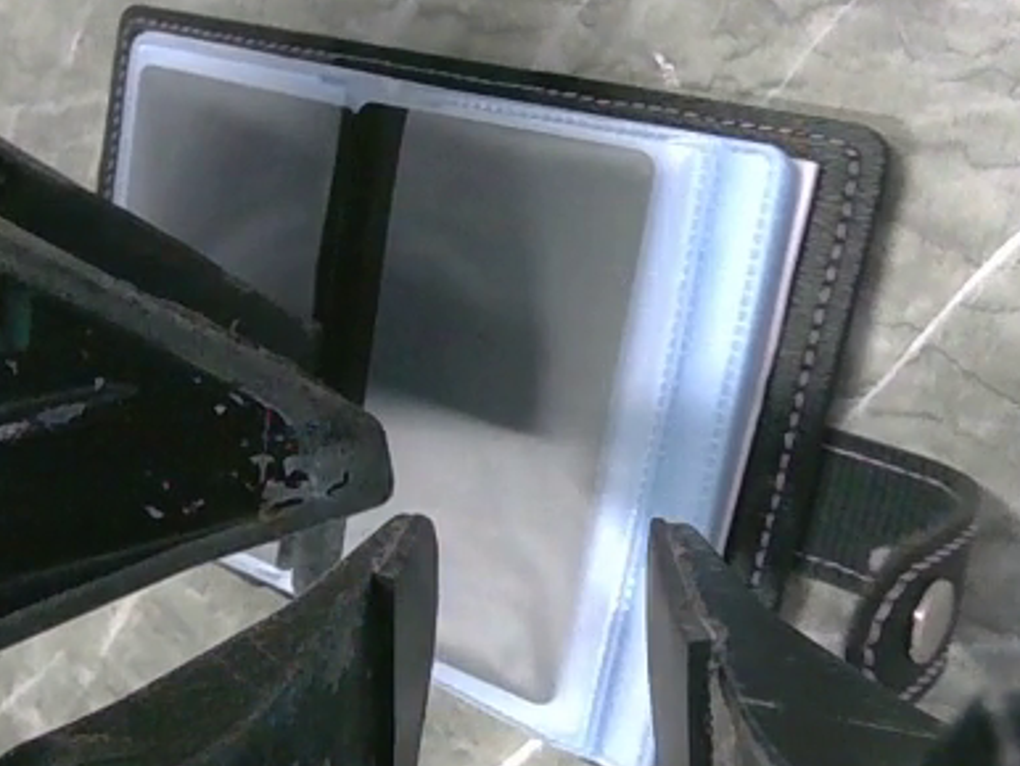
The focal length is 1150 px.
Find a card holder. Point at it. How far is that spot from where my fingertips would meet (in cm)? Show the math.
Where the fingertips would meet: pixel (539, 548), depth: about 14.9 cm
Card holder: pixel (558, 249), depth: about 17.2 cm
Ahead = object depth - fingertip depth = 17.2 - 14.9 = 2.3 cm
Right of the fingertips: about 0.2 cm
Down from the fingertips: about -4.2 cm
Straight-line distance = sqrt(ahead^2 + right^2 + down^2) = sqrt(2.3^2 + 0.2^2 + (-4.2)^2) = 4.8 cm
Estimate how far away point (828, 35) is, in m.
0.157
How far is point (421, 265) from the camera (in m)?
0.186
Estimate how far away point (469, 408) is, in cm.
18.3
